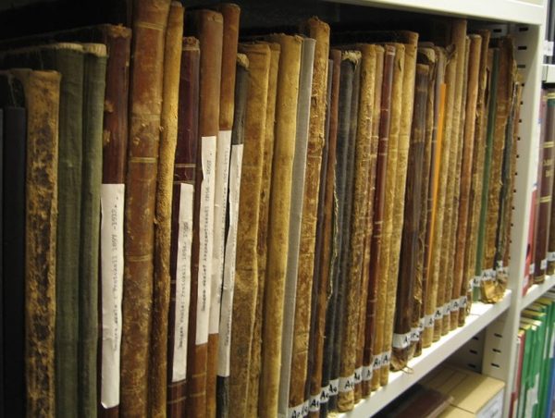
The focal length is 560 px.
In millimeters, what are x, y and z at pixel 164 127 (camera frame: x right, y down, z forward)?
(-92, -66, 453)

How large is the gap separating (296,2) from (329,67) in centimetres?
37

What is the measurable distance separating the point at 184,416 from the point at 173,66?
311mm

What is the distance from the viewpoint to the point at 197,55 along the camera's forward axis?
465 mm

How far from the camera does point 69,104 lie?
15.7 inches

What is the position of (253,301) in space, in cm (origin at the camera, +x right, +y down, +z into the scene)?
(-2, 9, 55)

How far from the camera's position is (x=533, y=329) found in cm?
129

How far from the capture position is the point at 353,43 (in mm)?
696

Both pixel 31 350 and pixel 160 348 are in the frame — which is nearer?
pixel 31 350

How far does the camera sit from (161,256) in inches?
18.4

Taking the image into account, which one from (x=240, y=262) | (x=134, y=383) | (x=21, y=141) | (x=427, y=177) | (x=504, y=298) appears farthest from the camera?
(x=504, y=298)

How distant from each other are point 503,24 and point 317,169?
26.1 inches

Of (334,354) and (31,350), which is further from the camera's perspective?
(334,354)

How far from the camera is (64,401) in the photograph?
1.39 feet

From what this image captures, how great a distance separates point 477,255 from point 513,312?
0.21 m

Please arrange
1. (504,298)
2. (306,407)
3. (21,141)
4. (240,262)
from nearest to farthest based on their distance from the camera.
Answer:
(21,141) < (240,262) < (306,407) < (504,298)

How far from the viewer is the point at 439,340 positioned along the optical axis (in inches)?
35.7

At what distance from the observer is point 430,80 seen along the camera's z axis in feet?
2.46

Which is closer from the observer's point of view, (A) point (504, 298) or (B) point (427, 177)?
(B) point (427, 177)

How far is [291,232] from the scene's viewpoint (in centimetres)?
58

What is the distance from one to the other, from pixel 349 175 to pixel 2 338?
0.39 metres

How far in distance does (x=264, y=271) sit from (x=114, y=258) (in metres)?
0.18

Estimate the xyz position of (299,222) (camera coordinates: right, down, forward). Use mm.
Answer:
(23, 14, 581)
